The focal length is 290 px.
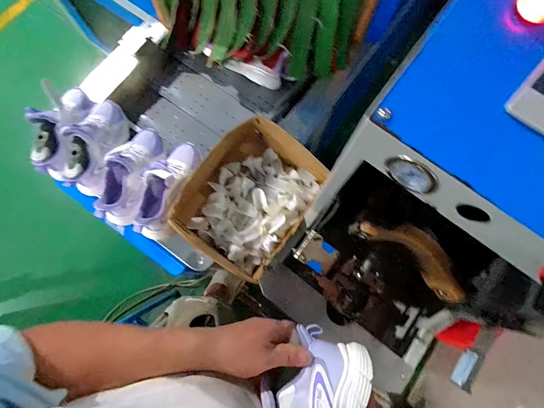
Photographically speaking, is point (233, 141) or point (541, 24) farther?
point (233, 141)

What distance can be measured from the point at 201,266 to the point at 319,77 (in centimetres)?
58.6

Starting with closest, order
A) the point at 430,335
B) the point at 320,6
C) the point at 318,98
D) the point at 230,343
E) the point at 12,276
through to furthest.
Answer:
the point at 230,343, the point at 430,335, the point at 320,6, the point at 318,98, the point at 12,276

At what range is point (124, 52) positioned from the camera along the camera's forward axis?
0.94 m

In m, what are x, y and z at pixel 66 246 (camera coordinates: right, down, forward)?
(-1.122, 0.232, 1.610)

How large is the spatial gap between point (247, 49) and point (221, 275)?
0.93 m

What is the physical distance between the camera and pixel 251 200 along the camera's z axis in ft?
2.26

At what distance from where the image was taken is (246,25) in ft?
2.40

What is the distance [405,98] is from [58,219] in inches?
72.81

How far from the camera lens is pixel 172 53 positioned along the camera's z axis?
2.886 ft

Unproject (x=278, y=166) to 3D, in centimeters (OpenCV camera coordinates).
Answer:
(1.5, -9.1, 71.5)

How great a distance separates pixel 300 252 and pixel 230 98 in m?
0.54

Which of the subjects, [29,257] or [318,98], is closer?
[318,98]

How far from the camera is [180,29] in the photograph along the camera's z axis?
81.6 centimetres

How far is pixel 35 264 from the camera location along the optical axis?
152.8 centimetres

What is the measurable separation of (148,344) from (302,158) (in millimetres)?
481

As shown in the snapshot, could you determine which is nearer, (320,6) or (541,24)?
(541,24)

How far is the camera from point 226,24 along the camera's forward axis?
2.434ft

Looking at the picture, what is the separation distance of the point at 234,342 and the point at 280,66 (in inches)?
26.94

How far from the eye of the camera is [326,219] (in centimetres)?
52.7

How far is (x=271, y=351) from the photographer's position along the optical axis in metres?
0.38

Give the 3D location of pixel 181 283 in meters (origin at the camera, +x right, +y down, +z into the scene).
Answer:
(-0.429, 0.375, 1.396)

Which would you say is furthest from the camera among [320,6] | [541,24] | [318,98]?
[318,98]
